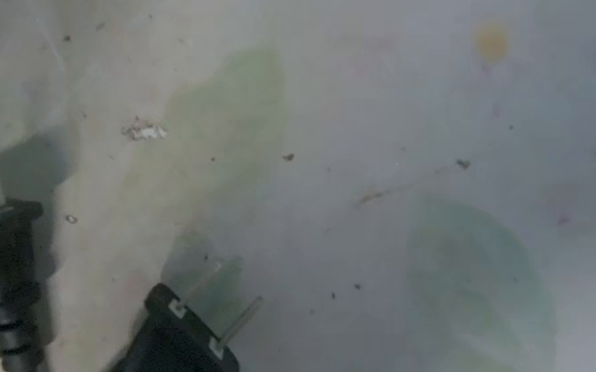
the spot at (365, 138) depth (cm) = 11.4
depth of the spot at (204, 9) (cm) = 10.9
range the spot at (59, 23) to the spot at (469, 176) (cm) = 10.4
